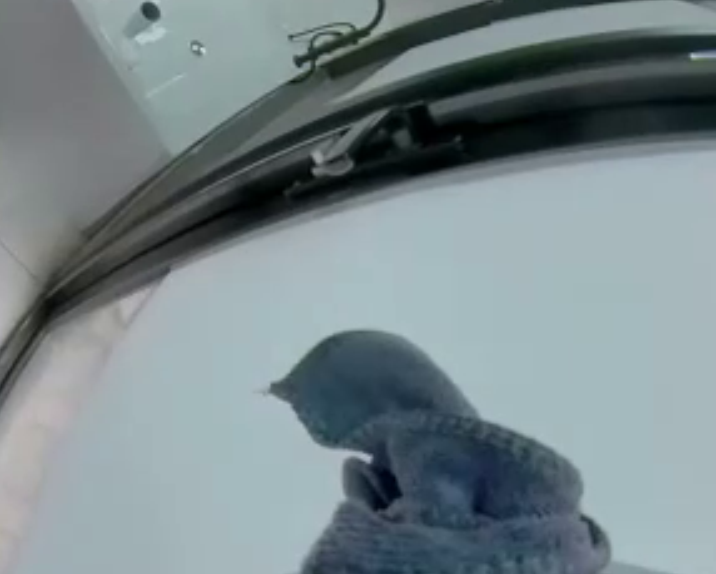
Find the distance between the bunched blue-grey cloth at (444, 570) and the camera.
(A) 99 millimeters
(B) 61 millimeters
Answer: (B)
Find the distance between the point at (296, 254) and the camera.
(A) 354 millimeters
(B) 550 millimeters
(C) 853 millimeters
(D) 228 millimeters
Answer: (A)
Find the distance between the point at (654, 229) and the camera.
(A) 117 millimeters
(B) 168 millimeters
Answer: (B)
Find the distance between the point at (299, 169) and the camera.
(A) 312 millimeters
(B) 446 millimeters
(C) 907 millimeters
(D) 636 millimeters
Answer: (B)
